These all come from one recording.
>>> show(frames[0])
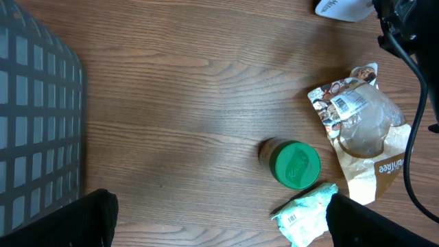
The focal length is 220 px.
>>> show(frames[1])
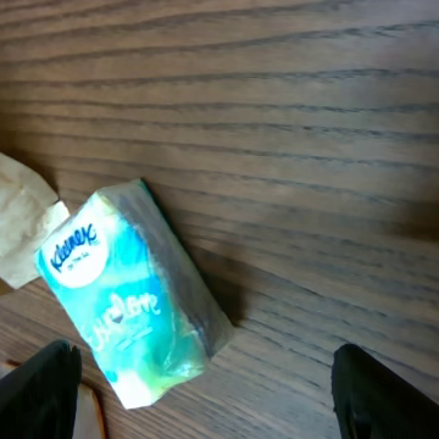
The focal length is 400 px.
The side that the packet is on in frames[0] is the right.
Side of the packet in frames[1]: left.
